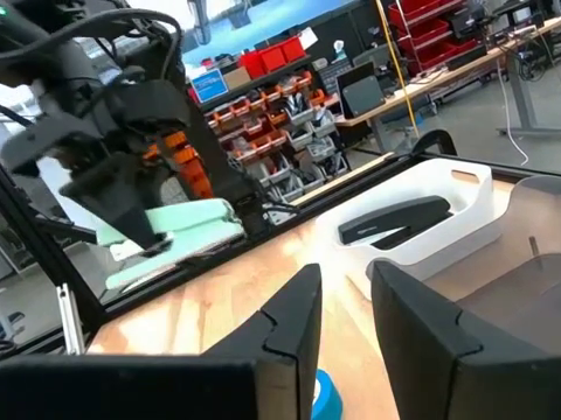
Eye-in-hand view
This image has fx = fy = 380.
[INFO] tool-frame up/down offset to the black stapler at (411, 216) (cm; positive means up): -12.3
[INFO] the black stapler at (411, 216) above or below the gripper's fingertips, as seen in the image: above
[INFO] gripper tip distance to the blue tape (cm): 23.2
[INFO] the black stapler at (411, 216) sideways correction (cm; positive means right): +12.4
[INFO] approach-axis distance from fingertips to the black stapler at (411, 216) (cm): 36.7
